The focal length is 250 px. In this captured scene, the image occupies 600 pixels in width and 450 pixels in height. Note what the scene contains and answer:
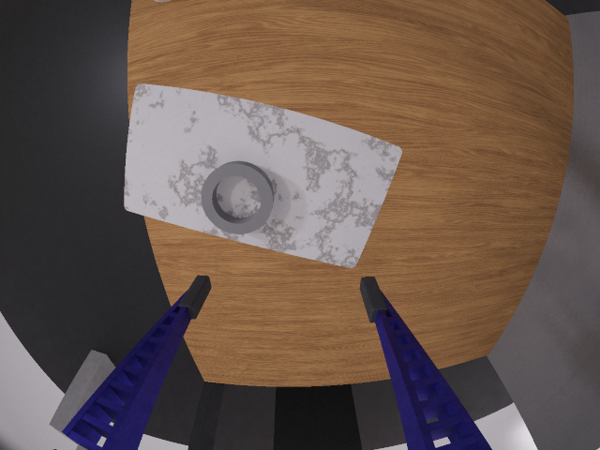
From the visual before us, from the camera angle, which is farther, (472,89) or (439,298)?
(439,298)

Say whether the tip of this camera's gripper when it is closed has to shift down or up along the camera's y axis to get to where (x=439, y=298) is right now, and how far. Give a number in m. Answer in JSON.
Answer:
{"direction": "down", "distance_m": 0.138}

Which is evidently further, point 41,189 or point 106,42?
point 41,189

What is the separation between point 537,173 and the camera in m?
0.38

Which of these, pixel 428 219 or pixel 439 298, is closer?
pixel 428 219

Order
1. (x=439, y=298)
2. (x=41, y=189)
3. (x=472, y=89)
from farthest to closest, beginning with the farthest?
(x=41, y=189) > (x=439, y=298) > (x=472, y=89)

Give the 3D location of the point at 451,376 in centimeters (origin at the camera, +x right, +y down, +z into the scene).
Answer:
(154.3, 154.3, 194.1)

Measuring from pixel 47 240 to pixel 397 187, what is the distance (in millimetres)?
2216

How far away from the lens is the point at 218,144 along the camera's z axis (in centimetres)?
35.9

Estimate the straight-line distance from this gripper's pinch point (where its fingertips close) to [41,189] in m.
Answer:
2.00

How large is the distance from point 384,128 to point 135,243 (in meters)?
1.41

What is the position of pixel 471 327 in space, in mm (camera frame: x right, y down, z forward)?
(479, 287, 558)

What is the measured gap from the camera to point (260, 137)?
357 mm

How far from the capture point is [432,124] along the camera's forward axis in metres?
0.35

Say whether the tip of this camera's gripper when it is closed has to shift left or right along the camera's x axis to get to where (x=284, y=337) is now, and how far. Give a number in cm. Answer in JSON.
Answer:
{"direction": "left", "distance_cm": 2.7}

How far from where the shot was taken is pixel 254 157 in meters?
0.37

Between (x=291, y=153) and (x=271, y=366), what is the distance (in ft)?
1.70

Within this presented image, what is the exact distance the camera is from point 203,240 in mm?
426

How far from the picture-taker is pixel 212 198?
371mm

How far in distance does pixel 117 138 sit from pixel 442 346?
5.208ft

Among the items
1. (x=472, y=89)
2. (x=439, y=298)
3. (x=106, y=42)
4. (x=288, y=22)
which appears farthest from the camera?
(x=106, y=42)

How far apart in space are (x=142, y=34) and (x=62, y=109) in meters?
1.31

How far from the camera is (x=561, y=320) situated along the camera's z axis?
367 mm

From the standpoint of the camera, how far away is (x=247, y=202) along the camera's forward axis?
399 mm

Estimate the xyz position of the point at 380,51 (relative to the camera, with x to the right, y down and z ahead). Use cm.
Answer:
(11.9, -25.9, 30.3)

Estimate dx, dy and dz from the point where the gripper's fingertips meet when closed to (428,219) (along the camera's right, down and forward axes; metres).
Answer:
(0.241, -0.038, 0.297)

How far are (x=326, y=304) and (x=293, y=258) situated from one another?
0.420 feet
